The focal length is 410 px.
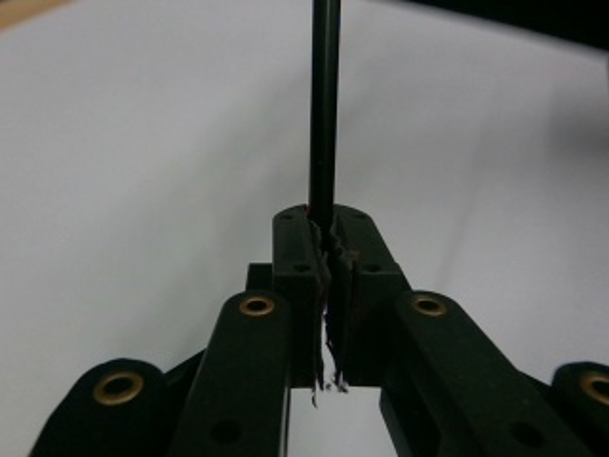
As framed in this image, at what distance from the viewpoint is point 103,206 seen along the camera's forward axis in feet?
0.74

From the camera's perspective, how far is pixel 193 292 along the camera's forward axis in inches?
7.71

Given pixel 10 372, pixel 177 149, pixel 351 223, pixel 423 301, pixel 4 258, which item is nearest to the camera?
pixel 423 301

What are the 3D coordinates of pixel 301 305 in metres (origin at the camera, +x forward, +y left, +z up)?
(0.079, 0.001, -0.015)

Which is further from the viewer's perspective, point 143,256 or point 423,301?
point 143,256

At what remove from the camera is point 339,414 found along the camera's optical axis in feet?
0.55

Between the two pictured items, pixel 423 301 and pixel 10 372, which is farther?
pixel 10 372

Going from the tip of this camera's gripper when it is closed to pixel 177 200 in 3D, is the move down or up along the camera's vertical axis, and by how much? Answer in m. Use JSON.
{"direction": "up", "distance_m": 0.023}

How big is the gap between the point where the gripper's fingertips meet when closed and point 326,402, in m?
0.09

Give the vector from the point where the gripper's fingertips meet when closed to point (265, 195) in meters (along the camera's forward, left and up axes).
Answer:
(0.132, 0.026, 0.027)

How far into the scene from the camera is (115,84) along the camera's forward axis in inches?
12.08

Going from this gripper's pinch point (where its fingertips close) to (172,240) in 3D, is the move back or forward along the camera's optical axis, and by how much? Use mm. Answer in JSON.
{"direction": "forward", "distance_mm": 101}

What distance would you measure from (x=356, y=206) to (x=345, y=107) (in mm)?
106

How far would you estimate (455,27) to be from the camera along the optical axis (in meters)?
0.45

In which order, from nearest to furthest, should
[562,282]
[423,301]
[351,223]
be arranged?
[423,301]
[351,223]
[562,282]

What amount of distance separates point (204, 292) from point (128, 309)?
35 mm

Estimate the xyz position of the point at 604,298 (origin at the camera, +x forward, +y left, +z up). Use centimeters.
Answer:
(22.6, -15.8, -3.7)

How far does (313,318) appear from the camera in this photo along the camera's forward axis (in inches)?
3.12

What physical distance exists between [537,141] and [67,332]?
332 millimetres

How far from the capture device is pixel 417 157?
28.8 cm

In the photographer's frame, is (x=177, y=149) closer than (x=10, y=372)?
No

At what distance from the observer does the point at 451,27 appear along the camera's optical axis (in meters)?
0.45

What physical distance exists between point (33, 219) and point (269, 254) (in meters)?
0.13

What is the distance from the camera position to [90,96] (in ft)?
0.96

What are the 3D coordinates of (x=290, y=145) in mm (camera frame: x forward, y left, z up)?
(280, 10, 56)

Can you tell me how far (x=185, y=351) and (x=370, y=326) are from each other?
0.392 ft

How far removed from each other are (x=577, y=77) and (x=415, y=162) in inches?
9.28
